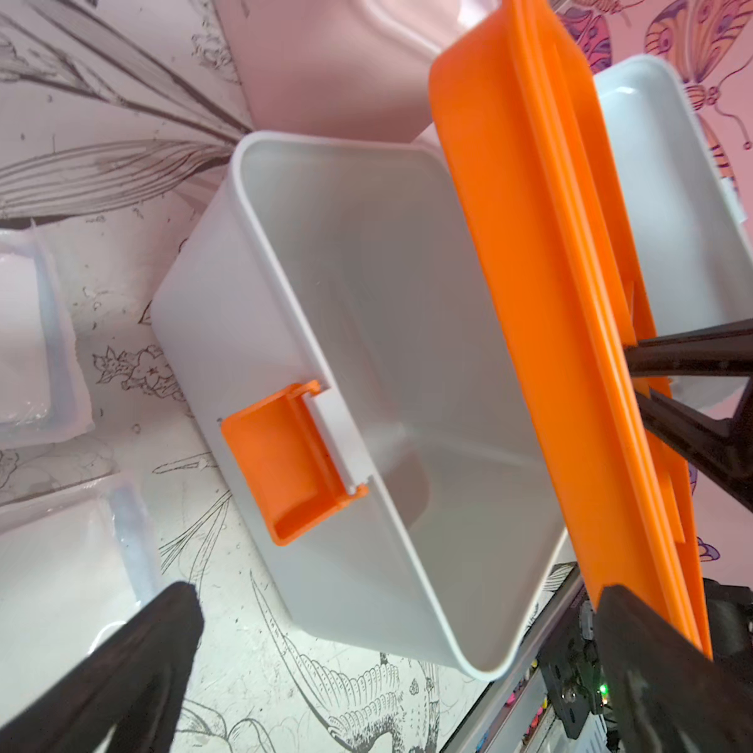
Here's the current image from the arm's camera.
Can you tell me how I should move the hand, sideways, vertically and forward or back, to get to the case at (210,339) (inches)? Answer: left by 3.4 inches, up by 0.5 inches, forward by 4.4 inches
